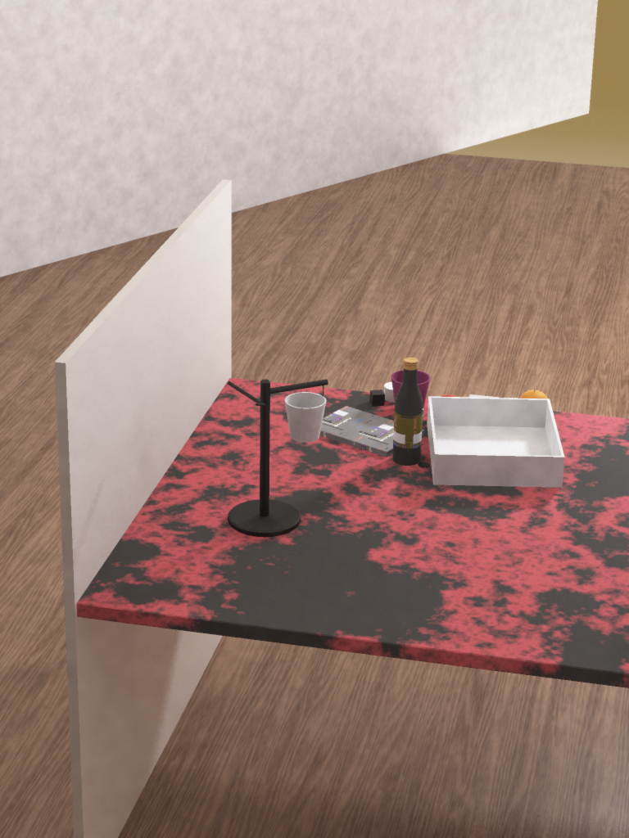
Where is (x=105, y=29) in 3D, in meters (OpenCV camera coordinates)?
(-0.776, -1.445, 7.010)

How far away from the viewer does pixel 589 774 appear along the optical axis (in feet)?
13.600

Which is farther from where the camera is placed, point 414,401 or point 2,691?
point 2,691

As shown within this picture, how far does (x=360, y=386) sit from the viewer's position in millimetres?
6117

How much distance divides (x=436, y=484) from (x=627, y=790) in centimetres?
80.4

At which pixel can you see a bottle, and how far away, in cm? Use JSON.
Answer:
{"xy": [408, 417], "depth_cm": 398.3}

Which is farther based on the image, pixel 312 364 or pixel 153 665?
pixel 312 364

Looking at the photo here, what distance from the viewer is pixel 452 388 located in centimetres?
611.9

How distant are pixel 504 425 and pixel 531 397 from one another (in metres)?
0.091

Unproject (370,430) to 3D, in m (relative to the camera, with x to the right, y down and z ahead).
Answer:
(0.124, 0.026, 4.160)

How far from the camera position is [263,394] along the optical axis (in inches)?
144.01

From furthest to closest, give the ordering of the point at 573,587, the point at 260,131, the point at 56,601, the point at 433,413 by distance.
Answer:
the point at 260,131
the point at 56,601
the point at 433,413
the point at 573,587

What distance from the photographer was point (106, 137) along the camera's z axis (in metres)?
7.172

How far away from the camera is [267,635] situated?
133.94 inches

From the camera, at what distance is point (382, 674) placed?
4508 mm

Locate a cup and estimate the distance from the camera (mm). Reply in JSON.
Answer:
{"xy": [305, 416], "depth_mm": 3675}

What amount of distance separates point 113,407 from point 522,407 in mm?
1053

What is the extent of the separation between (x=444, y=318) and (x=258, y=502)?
117.08 inches

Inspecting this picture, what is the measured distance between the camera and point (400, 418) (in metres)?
3.991
